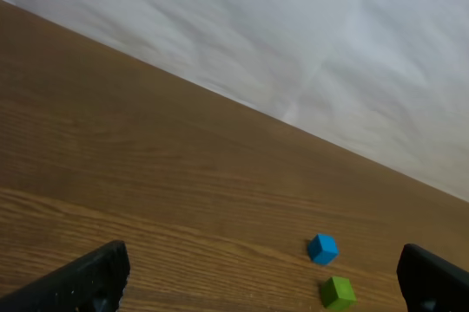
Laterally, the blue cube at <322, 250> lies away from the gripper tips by 7 centimeters right.
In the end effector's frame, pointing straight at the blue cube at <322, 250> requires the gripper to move down.
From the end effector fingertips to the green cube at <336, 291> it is 26 centimeters.
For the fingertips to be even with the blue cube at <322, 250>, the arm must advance 20 centimeters.
